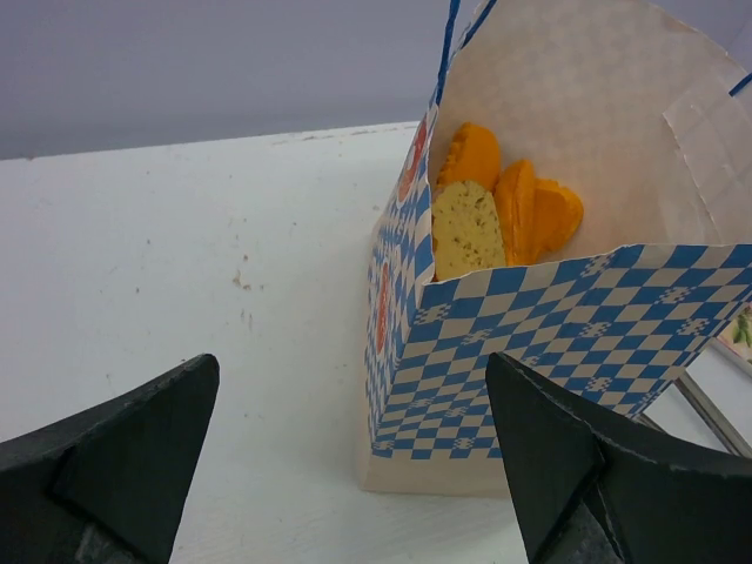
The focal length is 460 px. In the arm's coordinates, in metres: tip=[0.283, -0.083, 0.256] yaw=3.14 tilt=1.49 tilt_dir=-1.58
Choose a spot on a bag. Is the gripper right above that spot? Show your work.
Bag: pixel (604, 91)
Where the gripper would land: (342, 516)
Offset right in the image ≈ 0.199 m
Offset up in the image ≈ 0.283 m
Image right, in the arm's axes = (cos(yaw), sin(yaw)) = (cos(3.14), sin(3.14)) = (-1.000, 0.002)
Image up, in the arm's axes = (-sin(yaw), cos(yaw)) = (-0.002, -1.000)
Move = offset right · image right + offset up · image up = 0.199 · (-1.000, 0.002) + 0.283 · (-0.002, -1.000) = (-0.200, -0.283) m
Target = tip + move = (0.283, -0.083) + (-0.200, -0.283) = (0.083, -0.366) m
Distance to move = √((-0.200)² + (-0.283)²) = 0.347 m
Lined up (within 0.02 m)? 0.347 ≥ 0.02, so no
